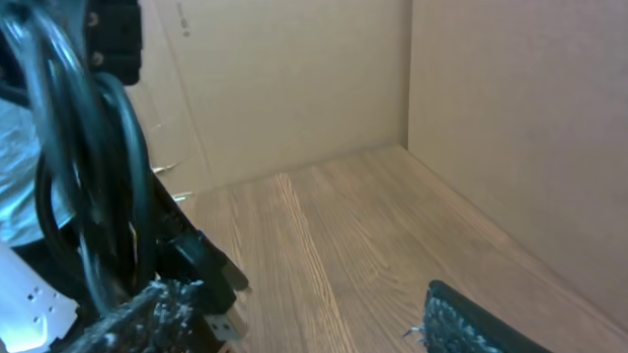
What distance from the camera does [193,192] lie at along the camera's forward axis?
998 mm

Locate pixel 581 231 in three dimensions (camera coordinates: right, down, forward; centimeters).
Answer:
(41.6, 8.5, 51.3)

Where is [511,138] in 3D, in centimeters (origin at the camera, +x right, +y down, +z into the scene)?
(36.6, -7.1, 61.3)

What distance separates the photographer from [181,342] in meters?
0.09

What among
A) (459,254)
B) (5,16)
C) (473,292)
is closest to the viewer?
(5,16)

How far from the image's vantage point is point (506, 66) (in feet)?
1.92

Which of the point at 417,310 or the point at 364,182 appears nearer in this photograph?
the point at 417,310

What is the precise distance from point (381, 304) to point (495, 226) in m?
0.32

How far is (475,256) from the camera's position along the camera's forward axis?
637 mm

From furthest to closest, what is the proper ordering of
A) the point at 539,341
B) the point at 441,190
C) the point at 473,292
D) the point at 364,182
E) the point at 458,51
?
1. the point at 364,182
2. the point at 441,190
3. the point at 458,51
4. the point at 473,292
5. the point at 539,341

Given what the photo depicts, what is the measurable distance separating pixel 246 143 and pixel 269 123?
3.53 inches

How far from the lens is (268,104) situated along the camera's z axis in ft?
3.05

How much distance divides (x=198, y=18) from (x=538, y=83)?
727mm

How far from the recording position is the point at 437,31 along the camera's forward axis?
76.1 centimetres

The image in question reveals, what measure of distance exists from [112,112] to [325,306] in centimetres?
53.4

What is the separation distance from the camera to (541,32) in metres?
0.51

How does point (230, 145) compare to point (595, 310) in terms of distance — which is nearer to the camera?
point (595, 310)

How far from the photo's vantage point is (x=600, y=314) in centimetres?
50.6

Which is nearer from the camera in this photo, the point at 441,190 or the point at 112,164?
the point at 112,164

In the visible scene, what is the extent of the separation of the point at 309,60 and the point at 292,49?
0.06 meters

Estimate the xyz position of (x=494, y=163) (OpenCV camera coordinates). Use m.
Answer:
(0.366, -0.027, 0.669)

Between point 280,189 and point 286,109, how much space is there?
0.761ft

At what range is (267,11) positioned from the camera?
0.81m
